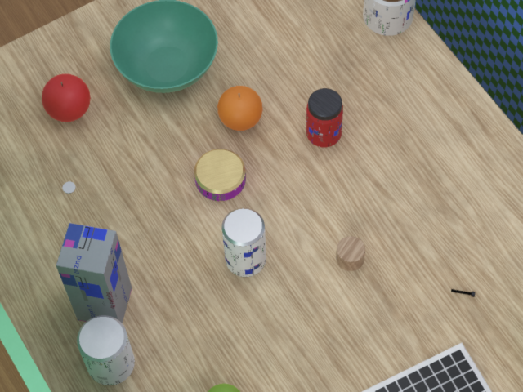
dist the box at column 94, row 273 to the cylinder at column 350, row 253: 0.43 m.
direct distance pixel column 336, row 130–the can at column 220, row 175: 0.21 m.
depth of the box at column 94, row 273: 1.79 m.
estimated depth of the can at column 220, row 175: 2.06 m.
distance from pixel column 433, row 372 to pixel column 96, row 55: 0.82 m.
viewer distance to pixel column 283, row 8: 2.26 m.
